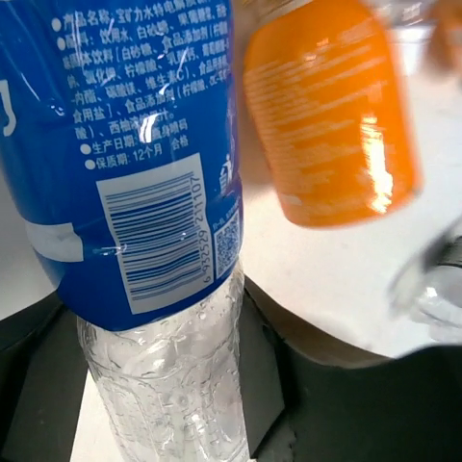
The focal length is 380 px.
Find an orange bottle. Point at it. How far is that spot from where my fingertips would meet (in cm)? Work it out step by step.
Where the fingertips would meet: at (165, 278), depth ≈ 14.9 cm
Orange bottle: at (320, 74), depth ≈ 13.4 cm
Ahead = object depth − fingertip depth = 13.4 − 14.9 = -1.5 cm
Right of the fingertips ≈ 5.7 cm
Down from the fingertips ≈ -7.5 cm
Total distance = √(ahead² + right² + down²) = √((-1.5)² + 5.7² + (-7.5)²) = 9.5 cm
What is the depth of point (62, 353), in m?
0.100
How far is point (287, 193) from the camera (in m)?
0.162
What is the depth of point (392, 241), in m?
0.308
